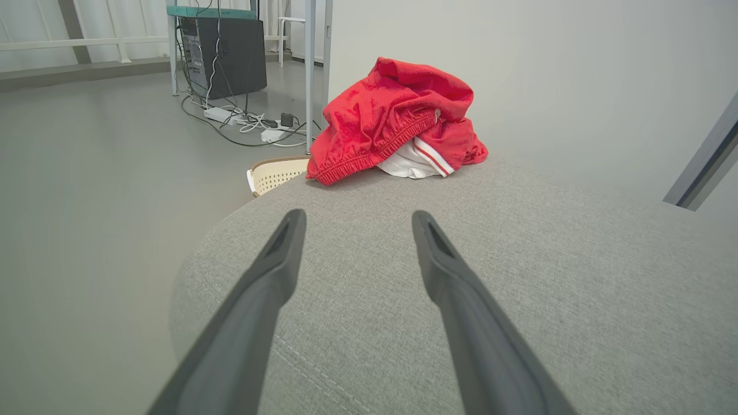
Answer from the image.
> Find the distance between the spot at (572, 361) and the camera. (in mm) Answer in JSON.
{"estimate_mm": 182}
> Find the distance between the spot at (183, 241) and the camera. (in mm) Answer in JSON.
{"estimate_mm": 866}
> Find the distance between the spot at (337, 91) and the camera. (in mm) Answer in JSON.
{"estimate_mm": 977}
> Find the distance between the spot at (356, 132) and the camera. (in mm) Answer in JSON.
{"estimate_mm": 339}
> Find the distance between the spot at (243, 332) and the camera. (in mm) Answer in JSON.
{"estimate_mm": 61}
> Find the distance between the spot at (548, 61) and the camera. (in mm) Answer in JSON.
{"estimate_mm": 634}
